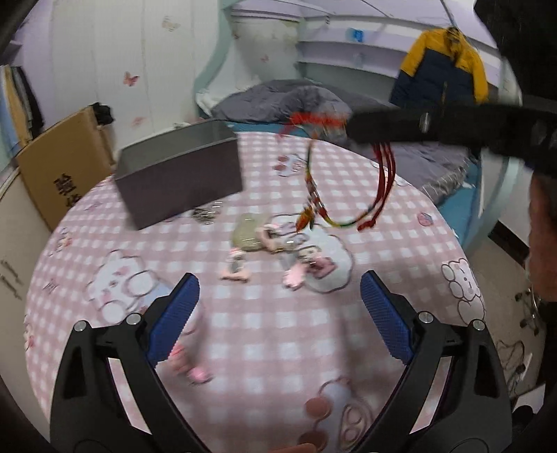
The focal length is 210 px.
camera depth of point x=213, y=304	148 mm
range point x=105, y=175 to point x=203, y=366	1079 mm
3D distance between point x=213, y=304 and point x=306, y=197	153 mm
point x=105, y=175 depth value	777 mm
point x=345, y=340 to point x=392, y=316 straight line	71 mm
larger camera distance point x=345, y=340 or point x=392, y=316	point x=345, y=340
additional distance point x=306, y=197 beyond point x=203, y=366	133 mm
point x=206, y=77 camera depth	1418 mm
